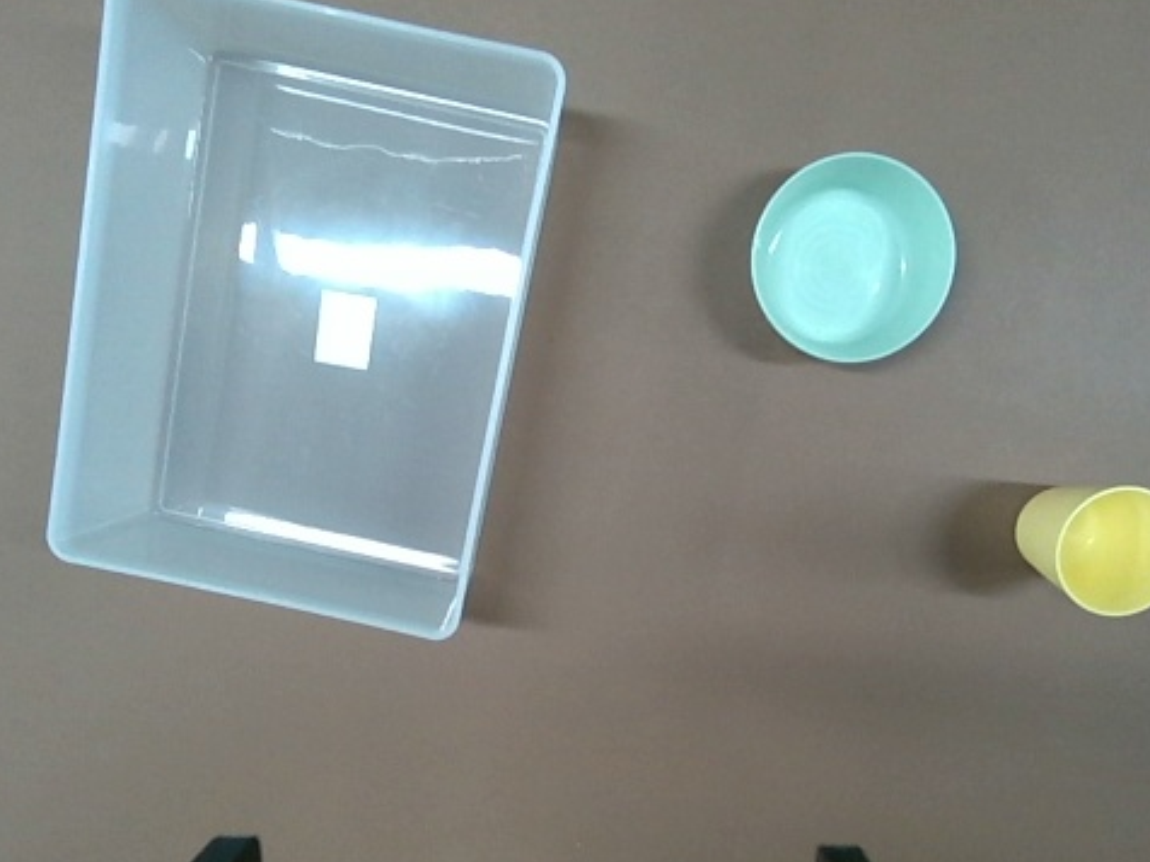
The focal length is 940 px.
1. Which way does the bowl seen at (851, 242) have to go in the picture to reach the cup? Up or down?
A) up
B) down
B
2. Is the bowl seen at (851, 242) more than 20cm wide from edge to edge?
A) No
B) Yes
A
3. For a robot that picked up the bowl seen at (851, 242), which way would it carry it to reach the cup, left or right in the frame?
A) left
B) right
B
